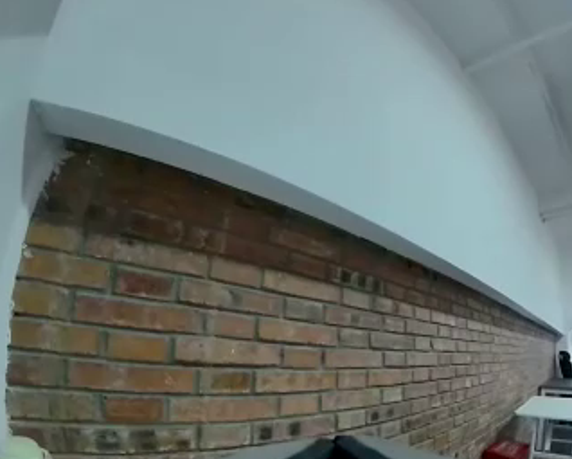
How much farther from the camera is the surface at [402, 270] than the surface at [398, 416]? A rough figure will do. Approx. 21 centimetres.
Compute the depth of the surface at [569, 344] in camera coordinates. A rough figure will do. Approx. 285 centimetres.
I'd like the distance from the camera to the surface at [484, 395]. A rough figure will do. Approx. 104 centimetres.
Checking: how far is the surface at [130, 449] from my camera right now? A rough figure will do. Approx. 36 centimetres.
